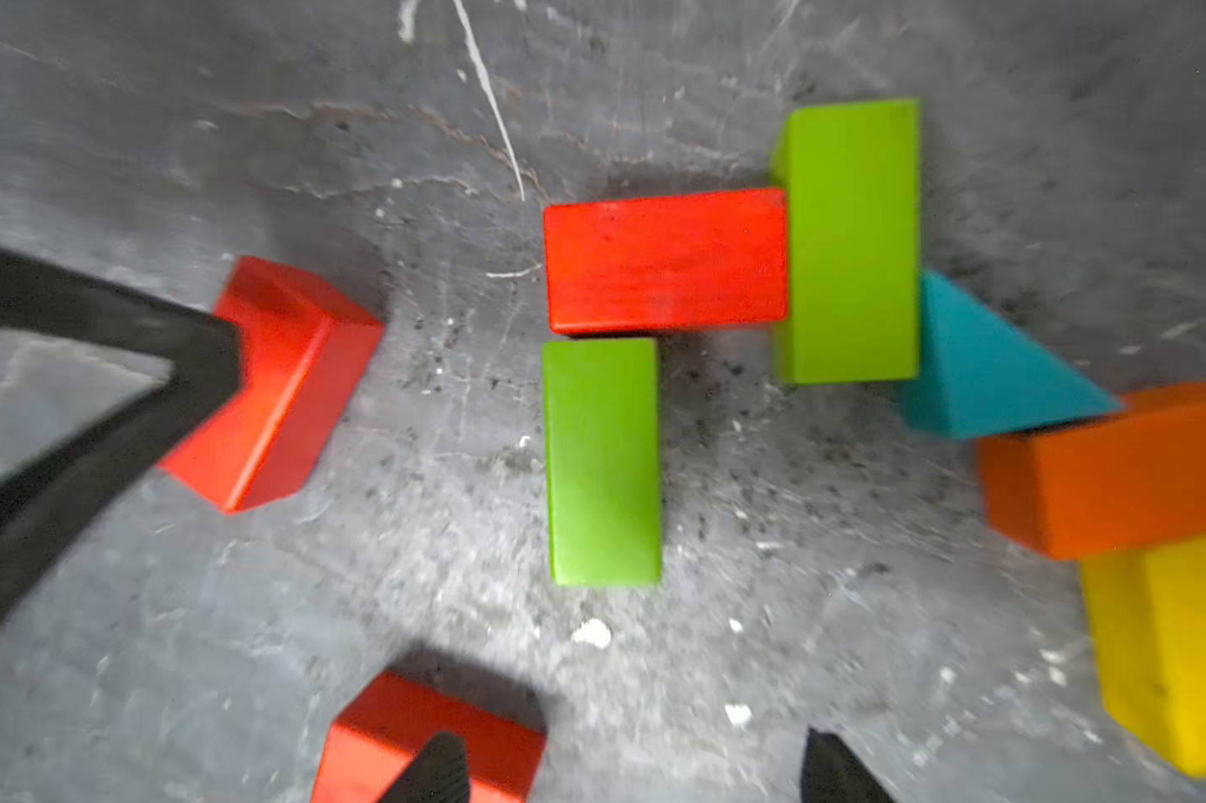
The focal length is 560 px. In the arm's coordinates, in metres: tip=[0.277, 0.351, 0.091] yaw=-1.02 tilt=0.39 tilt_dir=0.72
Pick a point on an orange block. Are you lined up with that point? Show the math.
Orange block: pixel (1193, 465)
Spot straight below the gripper: (669, 587)
Offset right in the image ≈ 0.125 m
Offset up in the image ≈ 0.042 m
Image right, in the arm's axes = (cos(yaw), sin(yaw)) = (cos(-1.02), sin(-1.02)) = (0.523, -0.852)
Image up, in the arm's axes = (-sin(yaw), cos(yaw)) = (0.852, 0.523)
Move = offset right × image right + offset up × image up = 0.125 × (0.523, -0.852) + 0.042 × (0.852, 0.523) = (0.101, -0.085) m
Goal = tip + move = (0.277, 0.351) + (0.101, -0.085) = (0.378, 0.266) m
Length of the move = √(0.101² + (-0.085)²) = 0.132 m
Lined up (within 0.02 m)? 0.132 ≥ 0.02, so no
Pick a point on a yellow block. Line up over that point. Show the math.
Yellow block: pixel (1188, 629)
Spot straight below the gripper: (669, 587)
Offset right in the image ≈ 0.129 m
Offset up in the image ≈ 0.003 m
Image right, in the arm's axes = (cos(yaw), sin(yaw)) = (cos(-1.02), sin(-1.02)) = (0.523, -0.852)
Image up, in the arm's axes = (-sin(yaw), cos(yaw)) = (0.852, 0.523)
Move = offset right × image right + offset up × image up = 0.129 × (0.523, -0.852) + 0.003 × (0.852, 0.523) = (0.070, -0.108) m
Goal = tip + move = (0.277, 0.351) + (0.070, -0.108) = (0.347, 0.243) m
Length of the move = √(0.070² + (-0.108)²) = 0.129 m
Lined up already (within 0.02 m)? 0.129 ≥ 0.02, so no
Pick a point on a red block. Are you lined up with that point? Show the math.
Red block: pixel (680, 263)
Spot straight below the gripper: (669, 587)
Offset right in the image ≈ 0.003 m
Offset up in the image ≈ 0.086 m
Image right, in the arm's axes = (cos(yaw), sin(yaw)) = (cos(-1.02), sin(-1.02)) = (0.523, -0.852)
Image up, in the arm's axes = (-sin(yaw), cos(yaw)) = (0.852, 0.523)
Move = offset right × image right + offset up × image up = 0.003 × (0.523, -0.852) + 0.086 × (0.852, 0.523) = (0.075, 0.042) m
Goal = tip + move = (0.277, 0.351) + (0.075, 0.042) = (0.352, 0.393) m
Length of the move = √(0.075² + 0.042²) = 0.086 m
Lined up (within 0.02 m)? 0.086 ≥ 0.02, so no
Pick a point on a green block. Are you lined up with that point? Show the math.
Green block: pixel (848, 158)
Spot straight below the gripper: (669, 587)
Offset right in the image ≈ 0.042 m
Offset up in the image ≈ 0.108 m
Image right, in the arm's axes = (cos(yaw), sin(yaw)) = (cos(-1.02), sin(-1.02)) = (0.523, -0.852)
Image up, in the arm's axes = (-sin(yaw), cos(yaw)) = (0.852, 0.523)
Move = offset right × image right + offset up × image up = 0.042 × (0.523, -0.852) + 0.108 × (0.852, 0.523) = (0.114, 0.021) m
Goal = tip + move = (0.277, 0.351) + (0.114, 0.021) = (0.391, 0.372) m
Length of the move = √(0.114² + 0.021²) = 0.116 m
Lined up (within 0.02 m)? 0.116 ≥ 0.02, so no
